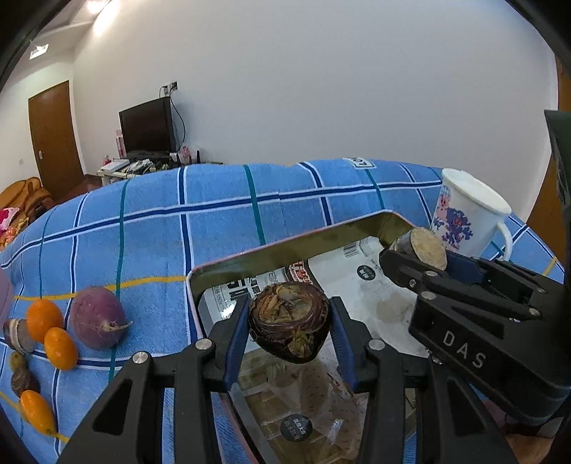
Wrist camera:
From the camera, how far is the blue checked cloth seen at (161, 232)? Use centimeters. Format: JSON

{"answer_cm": 20.2}

From the camera, how far is the open metal tin seen at (286, 246)? Use centimeters. Format: JSON

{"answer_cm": 17.0}

From the camera, how far is point (126, 250)? Use centimeters. Format: JSON

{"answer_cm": 18.7}

